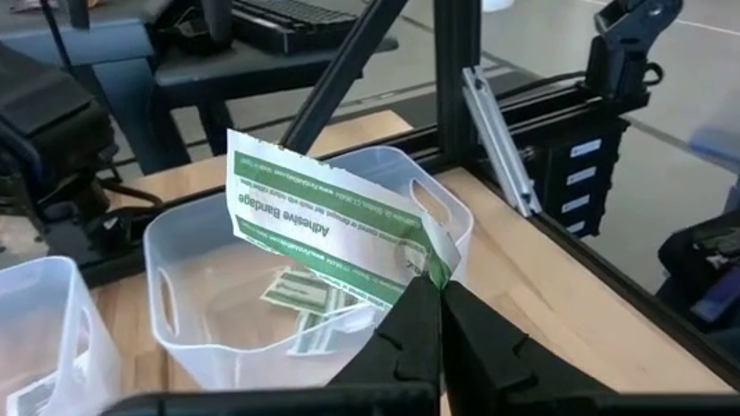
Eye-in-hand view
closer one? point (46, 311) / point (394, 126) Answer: point (46, 311)
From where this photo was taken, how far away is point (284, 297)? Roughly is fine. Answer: 341 mm
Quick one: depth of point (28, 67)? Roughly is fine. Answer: 333 mm
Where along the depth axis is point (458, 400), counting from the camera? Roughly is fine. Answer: 83 mm
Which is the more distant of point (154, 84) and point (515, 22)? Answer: point (515, 22)
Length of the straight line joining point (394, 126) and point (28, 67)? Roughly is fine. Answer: 363 mm
